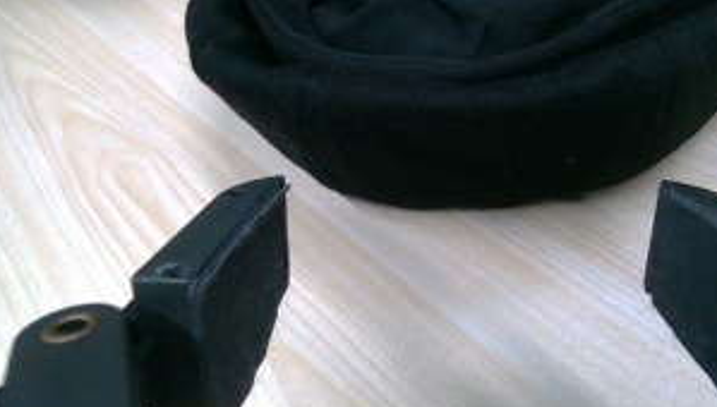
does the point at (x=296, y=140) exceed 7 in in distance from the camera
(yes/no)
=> no
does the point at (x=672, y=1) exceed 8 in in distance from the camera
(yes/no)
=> no
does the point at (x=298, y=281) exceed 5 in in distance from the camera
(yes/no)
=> yes
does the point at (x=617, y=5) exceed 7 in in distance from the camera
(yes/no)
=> no
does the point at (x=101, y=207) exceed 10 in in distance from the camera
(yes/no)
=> no
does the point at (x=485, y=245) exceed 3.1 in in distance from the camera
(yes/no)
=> yes
